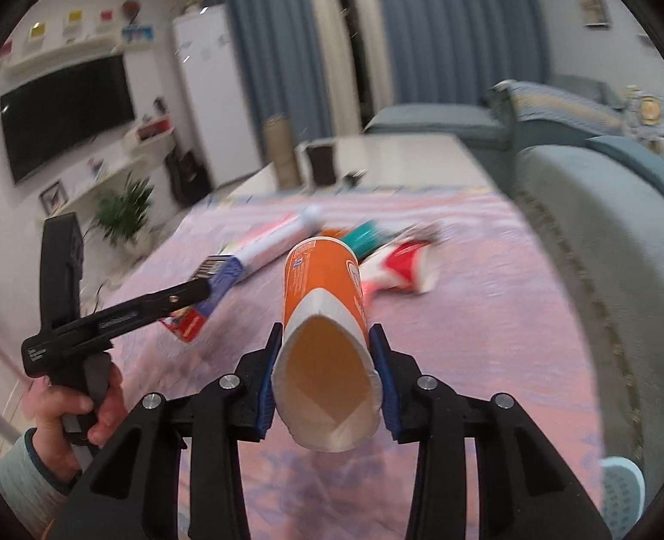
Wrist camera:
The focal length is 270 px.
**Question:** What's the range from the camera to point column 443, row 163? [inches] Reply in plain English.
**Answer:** From the viewpoint of this photo, point column 443, row 163 is 26 in away.

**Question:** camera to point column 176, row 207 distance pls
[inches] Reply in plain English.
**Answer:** From the viewpoint of this photo, point column 176, row 207 is 79 in away.

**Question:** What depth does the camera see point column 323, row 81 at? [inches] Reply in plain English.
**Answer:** Point column 323, row 81 lies at roughly 74 in from the camera.

